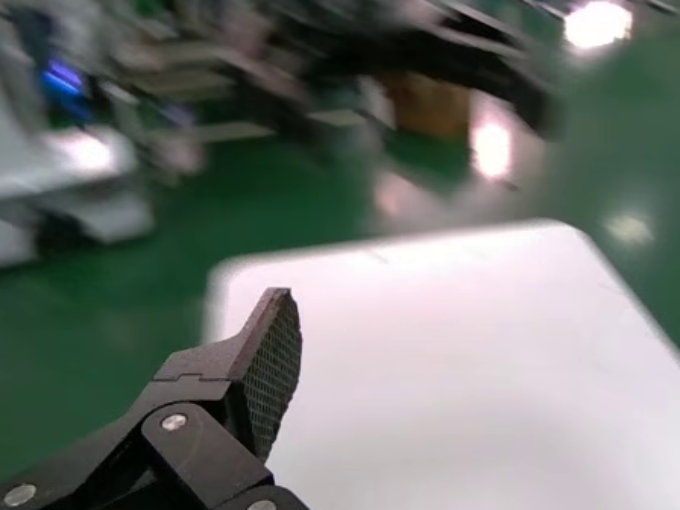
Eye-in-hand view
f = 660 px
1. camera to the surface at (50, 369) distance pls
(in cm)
Around 208.0 centimetres
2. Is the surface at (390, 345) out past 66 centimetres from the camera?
Yes
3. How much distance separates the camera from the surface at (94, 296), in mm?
Around 2370 millimetres
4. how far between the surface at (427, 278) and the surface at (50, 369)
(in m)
Around 1.485 metres
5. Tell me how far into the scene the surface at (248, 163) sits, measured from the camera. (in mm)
Around 3156 millimetres
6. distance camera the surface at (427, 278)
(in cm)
Around 97.5 centimetres
